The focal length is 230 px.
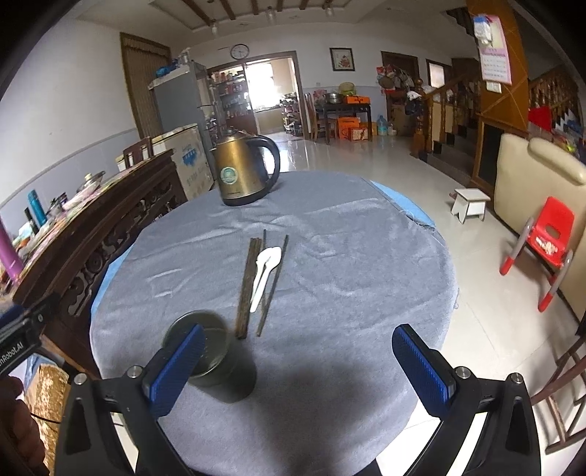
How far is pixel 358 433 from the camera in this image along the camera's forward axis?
0.605ft

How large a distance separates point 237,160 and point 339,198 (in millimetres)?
306

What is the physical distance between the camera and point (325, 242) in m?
0.448

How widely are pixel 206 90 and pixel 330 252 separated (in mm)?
3540

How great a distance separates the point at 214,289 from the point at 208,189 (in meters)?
2.477

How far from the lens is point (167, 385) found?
0.210 feet

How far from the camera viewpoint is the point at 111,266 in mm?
497

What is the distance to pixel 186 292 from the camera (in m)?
0.395

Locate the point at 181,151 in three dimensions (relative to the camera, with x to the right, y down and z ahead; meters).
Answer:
(-1.105, -1.026, 1.780)

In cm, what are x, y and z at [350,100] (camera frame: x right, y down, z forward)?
(95.4, -280.7, 320.5)

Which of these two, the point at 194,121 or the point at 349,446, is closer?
the point at 349,446

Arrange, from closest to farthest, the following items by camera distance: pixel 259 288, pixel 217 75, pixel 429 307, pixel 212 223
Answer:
pixel 429 307 → pixel 259 288 → pixel 212 223 → pixel 217 75

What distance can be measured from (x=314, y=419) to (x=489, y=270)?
4.641 feet

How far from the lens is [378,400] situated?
209 mm

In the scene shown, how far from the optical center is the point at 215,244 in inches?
19.80

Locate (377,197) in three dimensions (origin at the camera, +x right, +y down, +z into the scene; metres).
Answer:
(0.219, -0.167, 0.572)

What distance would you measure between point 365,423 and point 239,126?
4931 millimetres

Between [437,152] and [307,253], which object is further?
[437,152]

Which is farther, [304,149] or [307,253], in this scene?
[304,149]

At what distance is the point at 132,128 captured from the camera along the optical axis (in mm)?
1678

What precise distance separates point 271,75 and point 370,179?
3.469 metres

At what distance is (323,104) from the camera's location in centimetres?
334.6

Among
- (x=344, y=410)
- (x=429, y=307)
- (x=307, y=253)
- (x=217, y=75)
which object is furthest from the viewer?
(x=217, y=75)
